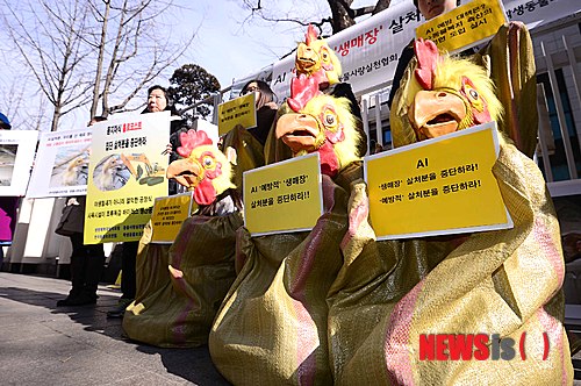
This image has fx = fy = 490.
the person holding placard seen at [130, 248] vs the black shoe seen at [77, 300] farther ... the black shoe
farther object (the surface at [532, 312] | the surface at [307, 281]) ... the surface at [307, 281]
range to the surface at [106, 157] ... 3.08 m
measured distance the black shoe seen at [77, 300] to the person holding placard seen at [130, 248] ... 0.88 m
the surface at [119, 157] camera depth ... 3.04 m
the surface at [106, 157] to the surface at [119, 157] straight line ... 0.11 m
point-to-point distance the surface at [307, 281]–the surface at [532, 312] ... 0.72 m
